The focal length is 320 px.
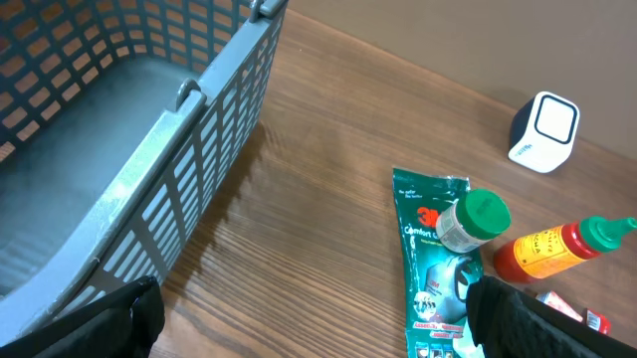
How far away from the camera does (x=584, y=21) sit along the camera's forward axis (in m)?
0.530

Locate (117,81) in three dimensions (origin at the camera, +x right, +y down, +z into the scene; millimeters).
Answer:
(-299, -146, 473)

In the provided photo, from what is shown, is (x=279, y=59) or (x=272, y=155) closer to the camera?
(x=272, y=155)

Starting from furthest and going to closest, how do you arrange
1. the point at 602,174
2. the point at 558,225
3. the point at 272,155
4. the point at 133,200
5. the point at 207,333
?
the point at 602,174 → the point at 558,225 → the point at 272,155 → the point at 207,333 → the point at 133,200

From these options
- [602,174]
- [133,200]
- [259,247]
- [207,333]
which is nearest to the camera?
[133,200]

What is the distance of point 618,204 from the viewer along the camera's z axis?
2.027ft

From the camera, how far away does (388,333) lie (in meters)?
0.409

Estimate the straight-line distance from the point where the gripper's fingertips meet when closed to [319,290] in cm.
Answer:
34.1

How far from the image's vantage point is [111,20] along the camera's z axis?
44.5cm

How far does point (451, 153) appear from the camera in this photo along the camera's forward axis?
59.0 centimetres

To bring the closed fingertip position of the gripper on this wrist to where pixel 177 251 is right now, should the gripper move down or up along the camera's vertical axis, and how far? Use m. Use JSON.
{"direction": "down", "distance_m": 0.046}

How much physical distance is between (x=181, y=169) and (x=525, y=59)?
661 mm

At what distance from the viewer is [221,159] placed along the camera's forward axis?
1.118 feet

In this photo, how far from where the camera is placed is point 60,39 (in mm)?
390

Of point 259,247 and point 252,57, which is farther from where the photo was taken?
point 259,247

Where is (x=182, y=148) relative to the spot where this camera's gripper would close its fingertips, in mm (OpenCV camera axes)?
(-85, -53, 106)

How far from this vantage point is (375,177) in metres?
0.526

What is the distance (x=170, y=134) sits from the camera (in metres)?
0.173

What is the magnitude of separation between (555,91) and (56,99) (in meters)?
0.848

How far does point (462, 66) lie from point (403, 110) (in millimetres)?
178

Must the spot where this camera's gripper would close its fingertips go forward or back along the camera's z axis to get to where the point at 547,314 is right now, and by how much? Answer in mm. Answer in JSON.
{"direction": "back", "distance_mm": 26}

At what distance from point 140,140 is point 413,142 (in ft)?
1.440

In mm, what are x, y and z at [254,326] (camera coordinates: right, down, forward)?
(-78, 174, 381)

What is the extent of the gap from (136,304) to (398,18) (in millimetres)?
690

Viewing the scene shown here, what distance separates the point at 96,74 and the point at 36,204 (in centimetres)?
20.7

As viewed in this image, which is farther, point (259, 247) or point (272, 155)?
point (272, 155)

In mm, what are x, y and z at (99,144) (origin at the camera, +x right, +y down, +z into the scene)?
(-291, -46, 422)
